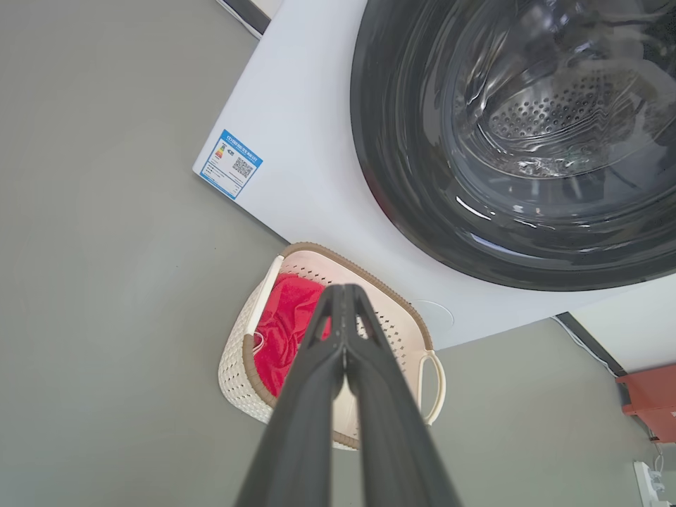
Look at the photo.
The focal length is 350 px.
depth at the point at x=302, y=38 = 37 centimeters.
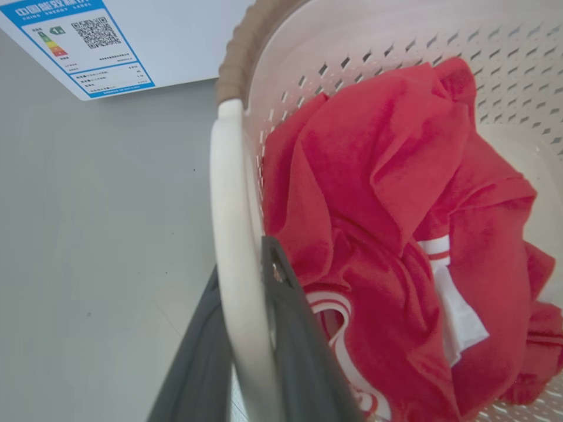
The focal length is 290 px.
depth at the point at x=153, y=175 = 23 centimeters.
